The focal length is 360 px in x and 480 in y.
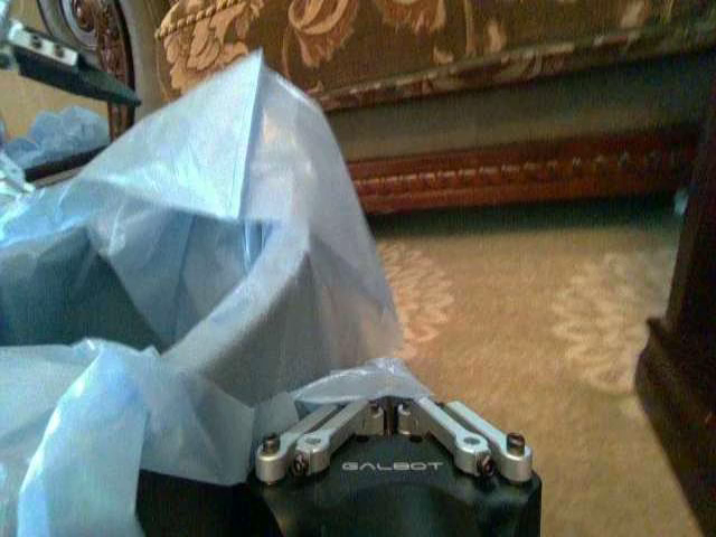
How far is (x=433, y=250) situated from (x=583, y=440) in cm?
44.4

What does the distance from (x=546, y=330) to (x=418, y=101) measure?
39.0 cm

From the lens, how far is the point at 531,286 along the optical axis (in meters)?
0.633

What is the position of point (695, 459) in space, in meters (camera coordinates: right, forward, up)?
(0.296, 0.322, -0.122)

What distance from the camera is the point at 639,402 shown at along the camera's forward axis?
42.1 centimetres

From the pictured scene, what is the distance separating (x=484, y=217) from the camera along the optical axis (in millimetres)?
873

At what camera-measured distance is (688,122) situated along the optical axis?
0.615 meters

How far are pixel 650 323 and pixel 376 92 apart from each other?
475 millimetres

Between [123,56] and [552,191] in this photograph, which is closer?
[552,191]

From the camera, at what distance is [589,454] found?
383 millimetres

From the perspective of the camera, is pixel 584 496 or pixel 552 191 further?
pixel 552 191

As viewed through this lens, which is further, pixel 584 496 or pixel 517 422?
pixel 517 422

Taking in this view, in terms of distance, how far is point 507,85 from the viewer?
654 millimetres

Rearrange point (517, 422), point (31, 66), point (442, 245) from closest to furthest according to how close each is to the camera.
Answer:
point (31, 66)
point (517, 422)
point (442, 245)

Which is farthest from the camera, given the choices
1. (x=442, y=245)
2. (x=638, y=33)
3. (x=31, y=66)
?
(x=442, y=245)

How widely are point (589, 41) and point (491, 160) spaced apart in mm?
209

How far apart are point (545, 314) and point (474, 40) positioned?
34.2cm

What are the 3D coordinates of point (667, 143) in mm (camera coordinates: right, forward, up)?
(529, 625, 171)

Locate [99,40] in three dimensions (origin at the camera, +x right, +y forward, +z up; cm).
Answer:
(-58.7, 80.8, 39.3)

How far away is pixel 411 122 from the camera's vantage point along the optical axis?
2.362 feet

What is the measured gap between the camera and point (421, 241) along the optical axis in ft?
2.742

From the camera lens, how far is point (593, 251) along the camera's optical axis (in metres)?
0.687

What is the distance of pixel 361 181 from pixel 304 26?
25.0 cm
